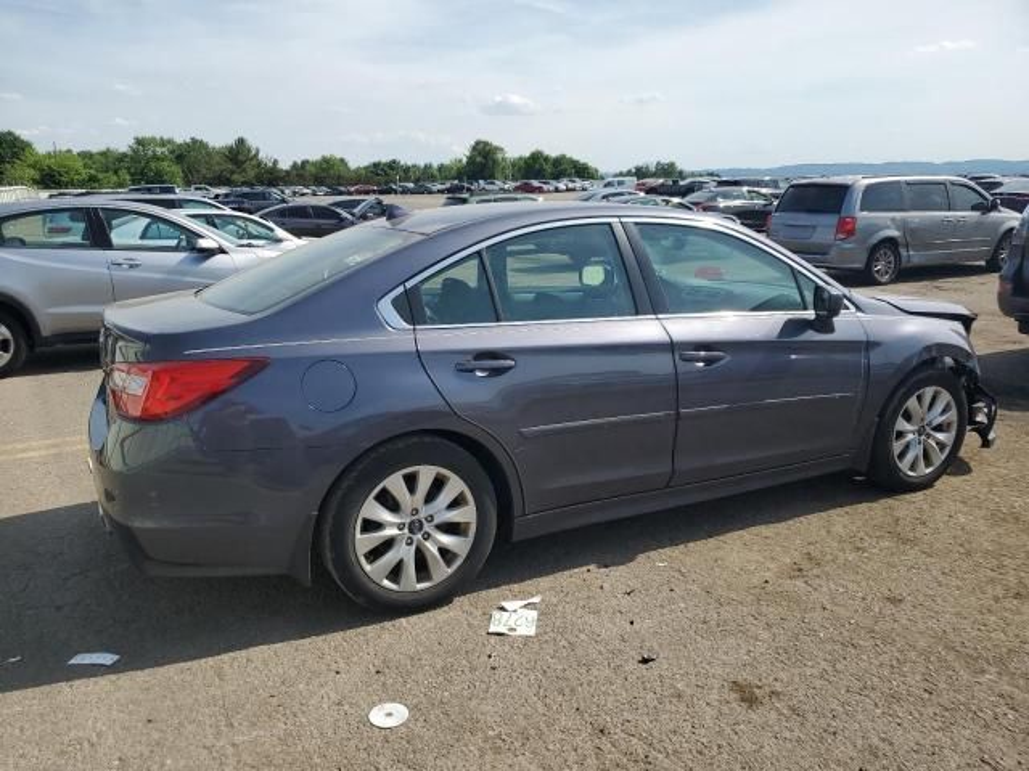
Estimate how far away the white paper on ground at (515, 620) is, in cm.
350.4
